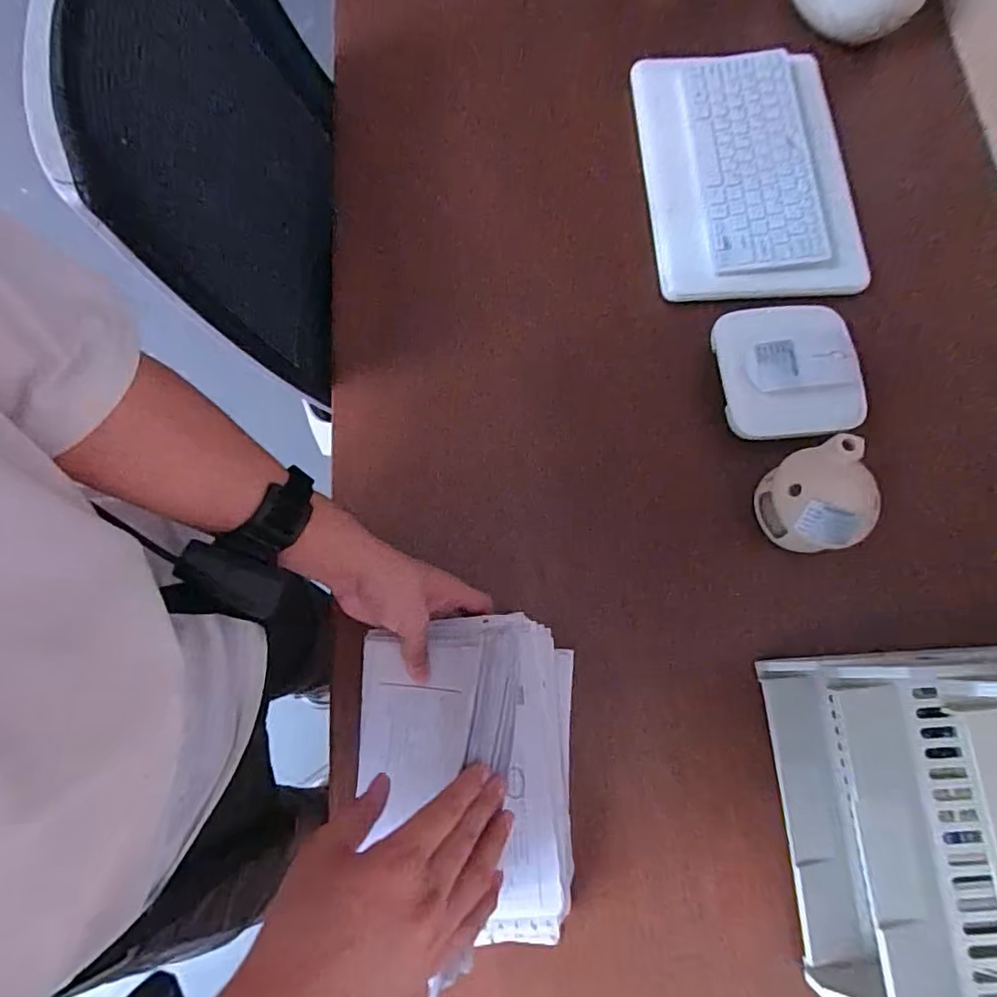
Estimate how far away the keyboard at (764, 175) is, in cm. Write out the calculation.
Edge pixels: (750, 51), (750, 299)
True span ≈ 27.9 cm
Span in pixels = 299 - 51 = 248 px
Focal length ≈ 570 px
Depth = focal length * true span / span in pixels = 570 * 27.9 / 248 = 64.1 cm
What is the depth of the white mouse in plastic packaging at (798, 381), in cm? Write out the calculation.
Edge pixels: (718, 375), (863, 375)
True span ≈ 14.1 cm
Span in pixels = 863 - 718 = 145 px
Depth = focal length * true span / span in pixels = 570 * 14.1 / 145 = 55.4 cm
